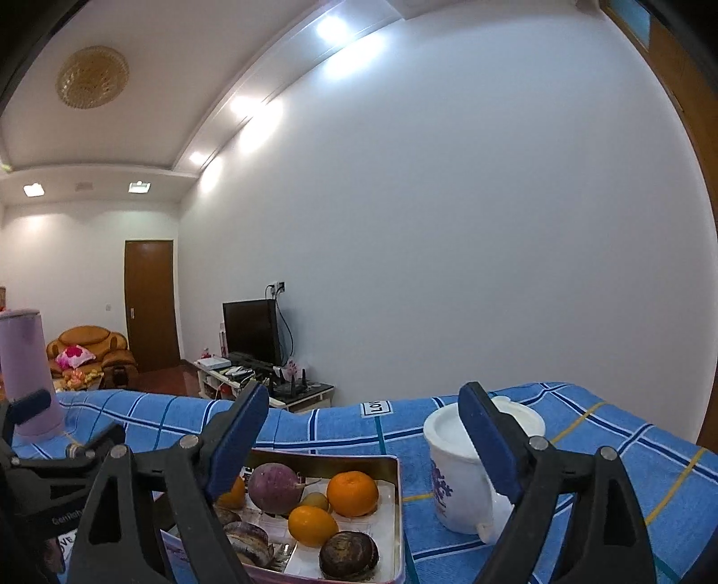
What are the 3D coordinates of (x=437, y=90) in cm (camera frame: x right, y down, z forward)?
(38.3, -112.1, 103.7)

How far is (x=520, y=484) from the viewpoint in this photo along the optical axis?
2.23 inches

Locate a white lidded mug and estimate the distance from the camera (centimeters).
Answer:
(458, 481), 16.2 centimeters

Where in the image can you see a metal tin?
(396, 494)

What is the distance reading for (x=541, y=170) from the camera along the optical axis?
32.53 inches

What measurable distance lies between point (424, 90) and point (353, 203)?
76.8 cm

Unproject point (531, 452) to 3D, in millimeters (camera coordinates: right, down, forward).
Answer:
(51, 43, 63)

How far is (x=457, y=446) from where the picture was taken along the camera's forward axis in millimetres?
171

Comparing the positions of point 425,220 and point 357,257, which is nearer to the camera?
point 425,220

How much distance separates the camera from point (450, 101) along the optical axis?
1.010 m

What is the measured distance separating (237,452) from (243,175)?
2.758 meters

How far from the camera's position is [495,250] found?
1.005 meters

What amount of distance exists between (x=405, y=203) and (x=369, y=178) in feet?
0.925

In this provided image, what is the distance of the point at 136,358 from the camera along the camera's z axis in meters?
3.172

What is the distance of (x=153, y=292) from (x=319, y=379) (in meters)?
3.619

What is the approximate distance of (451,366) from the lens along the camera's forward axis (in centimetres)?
116.5

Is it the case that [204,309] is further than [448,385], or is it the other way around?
[204,309]

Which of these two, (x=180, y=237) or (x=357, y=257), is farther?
(x=180, y=237)

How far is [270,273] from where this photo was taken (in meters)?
1.968
